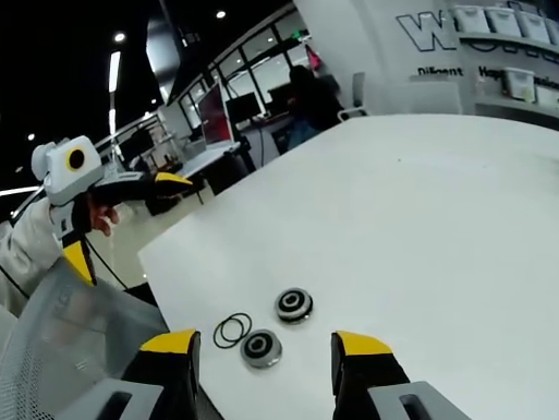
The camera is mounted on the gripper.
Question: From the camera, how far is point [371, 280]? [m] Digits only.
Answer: 0.254

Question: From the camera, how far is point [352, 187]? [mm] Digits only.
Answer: 475

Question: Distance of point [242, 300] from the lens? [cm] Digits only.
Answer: 29.6

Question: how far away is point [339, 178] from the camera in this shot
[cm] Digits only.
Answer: 53.5

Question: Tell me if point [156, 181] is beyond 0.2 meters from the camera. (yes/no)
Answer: yes

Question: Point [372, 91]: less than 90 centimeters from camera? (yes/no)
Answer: no

